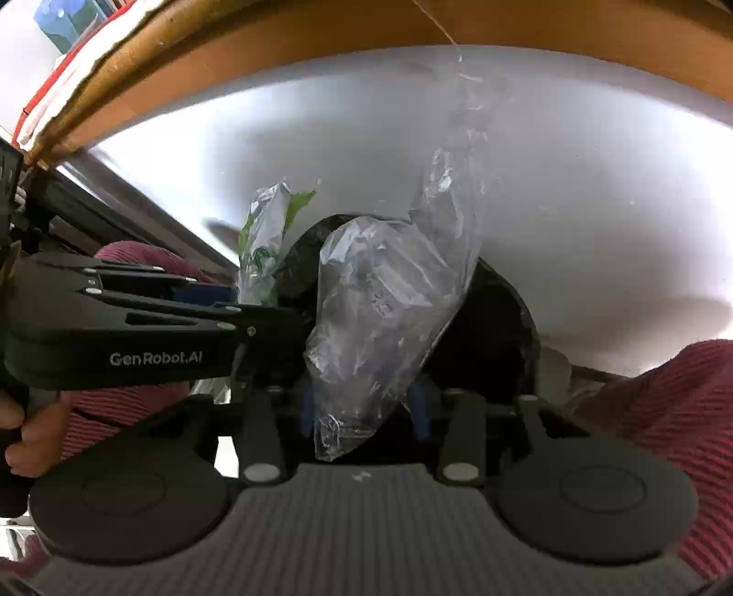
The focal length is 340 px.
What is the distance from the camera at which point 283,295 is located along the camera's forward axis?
1.054ft

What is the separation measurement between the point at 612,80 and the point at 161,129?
357 millimetres

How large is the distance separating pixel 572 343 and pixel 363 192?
12.81 inches

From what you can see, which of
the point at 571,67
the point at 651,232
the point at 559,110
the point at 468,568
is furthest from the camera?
the point at 651,232

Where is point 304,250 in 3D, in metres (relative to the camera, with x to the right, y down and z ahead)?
(-0.056, -0.041, 0.321)

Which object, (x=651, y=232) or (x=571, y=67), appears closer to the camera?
(x=571, y=67)

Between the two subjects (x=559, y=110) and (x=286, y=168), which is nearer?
(x=559, y=110)

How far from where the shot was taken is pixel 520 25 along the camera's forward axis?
7.9cm

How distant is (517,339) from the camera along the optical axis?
9.57 inches

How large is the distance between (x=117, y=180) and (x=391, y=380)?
0.576 metres

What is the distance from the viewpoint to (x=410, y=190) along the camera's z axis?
247 mm

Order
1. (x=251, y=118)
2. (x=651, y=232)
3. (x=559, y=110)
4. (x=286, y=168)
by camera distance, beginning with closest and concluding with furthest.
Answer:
(x=559, y=110) → (x=651, y=232) → (x=251, y=118) → (x=286, y=168)

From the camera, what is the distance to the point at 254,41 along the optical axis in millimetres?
118

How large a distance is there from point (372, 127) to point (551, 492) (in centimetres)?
20.6

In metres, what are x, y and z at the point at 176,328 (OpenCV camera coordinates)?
(-0.061, 0.012, 0.099)

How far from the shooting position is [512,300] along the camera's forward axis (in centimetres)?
25.4

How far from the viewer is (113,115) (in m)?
0.212

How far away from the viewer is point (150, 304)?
10.9 centimetres

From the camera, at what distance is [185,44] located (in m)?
0.119

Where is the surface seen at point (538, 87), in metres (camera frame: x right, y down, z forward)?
(0.083, -0.097, 0.125)

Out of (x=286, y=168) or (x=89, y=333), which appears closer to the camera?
(x=89, y=333)

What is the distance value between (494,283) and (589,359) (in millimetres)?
265

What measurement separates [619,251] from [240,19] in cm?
27.6
